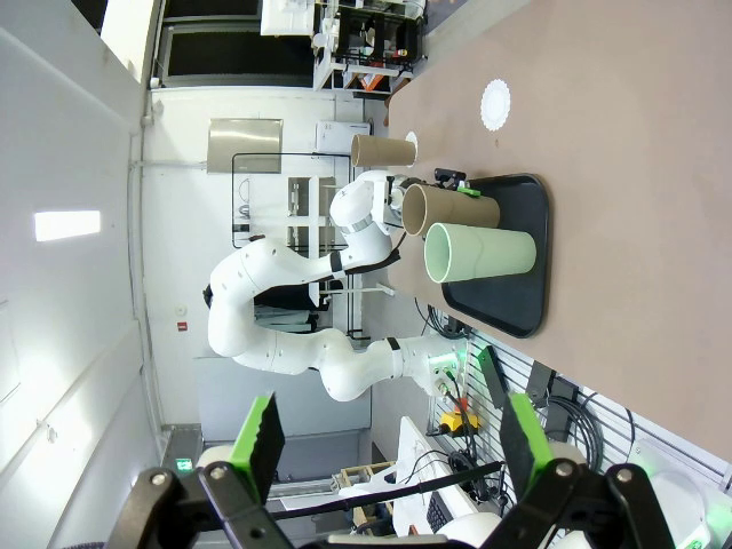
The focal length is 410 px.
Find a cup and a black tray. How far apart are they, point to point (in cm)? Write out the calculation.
Cup: pixel (461, 252), depth ≈ 55.0 cm
Black tray: pixel (504, 302), depth ≈ 69.2 cm
Gap in the image plane ≈ 13.7 cm
Depth gap = 69.2 - 55.0 = 14.2 cm
Straight-line distance = sqrt(gap in the image plane^2 + depth gap^2) = sqrt(13.7^2 + 14.2^2) = 19.7 cm
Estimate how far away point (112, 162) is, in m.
3.21
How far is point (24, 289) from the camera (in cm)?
186.8
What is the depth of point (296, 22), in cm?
276.9
